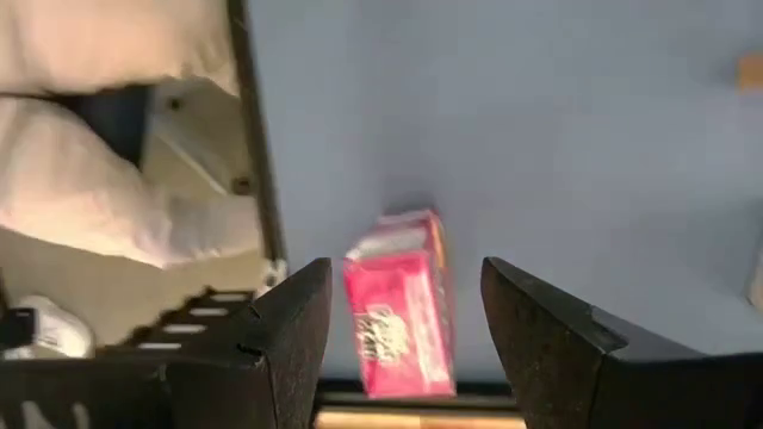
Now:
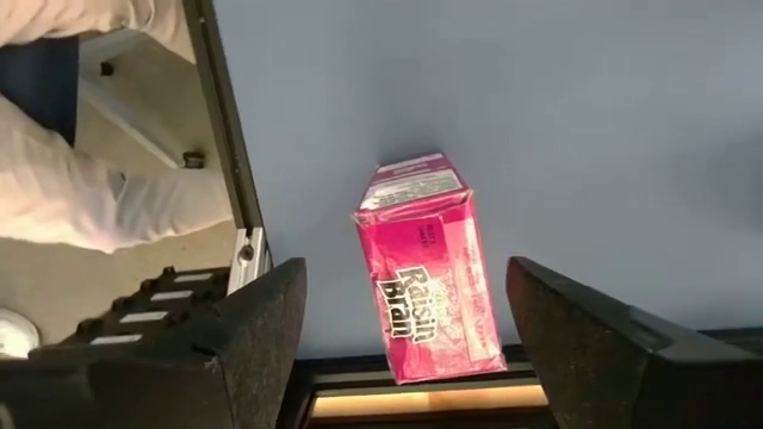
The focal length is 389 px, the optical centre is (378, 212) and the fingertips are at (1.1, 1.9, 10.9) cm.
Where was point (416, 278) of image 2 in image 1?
[384, 314]
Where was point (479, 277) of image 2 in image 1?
[431, 317]
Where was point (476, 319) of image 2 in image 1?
[427, 351]
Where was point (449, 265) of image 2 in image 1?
[409, 306]
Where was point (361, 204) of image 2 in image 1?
[347, 253]
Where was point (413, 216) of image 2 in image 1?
[384, 266]
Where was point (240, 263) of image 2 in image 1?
[263, 289]
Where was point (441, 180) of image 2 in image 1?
[411, 238]
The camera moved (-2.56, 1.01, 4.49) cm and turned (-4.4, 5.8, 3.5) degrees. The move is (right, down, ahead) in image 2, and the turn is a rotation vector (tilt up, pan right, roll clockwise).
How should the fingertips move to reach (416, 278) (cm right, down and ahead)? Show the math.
Same point in image 1: (384, 314)
Lens distortion: small
With the camera's turn undone = (384, 314) rotated by (4.4, -5.8, -3.5) degrees = (350, 284)
Shift in x = 350 - 416 = -66 px
Pixels from centre = 350 - 378 = -28 px
Depth = (focal length · move right - pixels from centre · move ahead) / shift = (389 · (-2.56) - (-28) · 4.49) / (-66) = (-995.84 - (-125.72)) / (-66) = -870.12 / (-66) = 13.2 cm
Right of the camera = (x - centre x) · depth / focal length = (416 - 378) · 13.2 / 389 = 1.3 cm
Down from the camera = (y - centre y) · depth / focal length = (278 - 212) · 13.2 / 389 = 2.2 cm
Offset = (right, down, depth) - fingertips = (1.3, 2.2, 13.2) - (1.1, 1.9, 10.9) = (0.2, 0.3, 2.3) cm
Is that point where the fingertips would close? no
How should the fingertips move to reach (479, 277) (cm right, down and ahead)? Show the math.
Same point in image 1: (431, 317)
Lens distortion: small
With the camera's turn undone = (431, 317) rotated by (4.4, -5.8, -3.5) degrees = (396, 283)
Shift in x = 396 - 479 = -83 px
Pixels from centre = 396 - 378 = 18 px
Depth = (focal length · move right - pixels from centre · move ahead) / shift = (389 · (-2.56) - 18 · 4.49) / (-83) = (-995.84 - 80.82) / (-83) = -1076.66 / (-83) = 13.0 cm
Right of the camera = (x - centre x) · depth / focal length = (479 - 378) · 13.0 / 389 = 3.4 cm
Down from the camera = (y - centre y) · depth / focal length = (277 - 212) · 13.0 / 389 = 2.2 cm
Offset = (right, down, depth) - fingertips = (3.4, 2.2, 13.0) - (1.1, 1.9, 10.9) = (2.3, 0.3, 2.1) cm
Is that point where the fingertips would close? no
